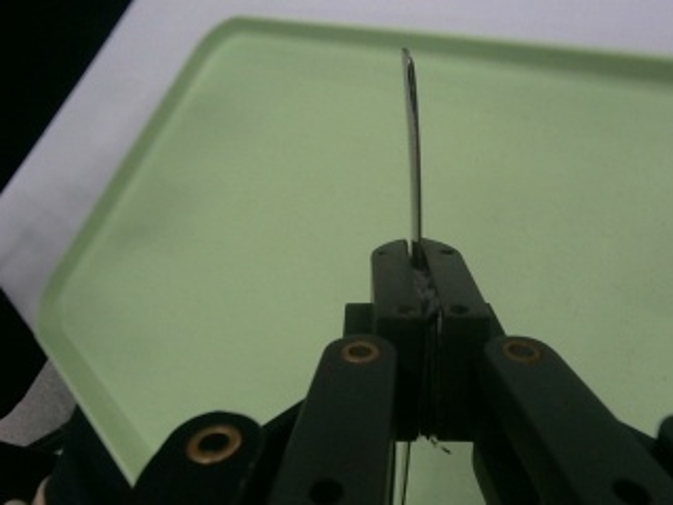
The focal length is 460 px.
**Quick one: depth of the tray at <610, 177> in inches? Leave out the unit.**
6.5

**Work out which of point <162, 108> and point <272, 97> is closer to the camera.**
point <272, 97>

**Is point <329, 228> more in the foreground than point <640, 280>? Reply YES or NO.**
NO

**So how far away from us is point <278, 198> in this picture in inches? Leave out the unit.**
10.4

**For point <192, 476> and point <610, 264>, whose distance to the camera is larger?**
point <610, 264>

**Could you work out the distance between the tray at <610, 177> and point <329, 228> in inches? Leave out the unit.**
5.1

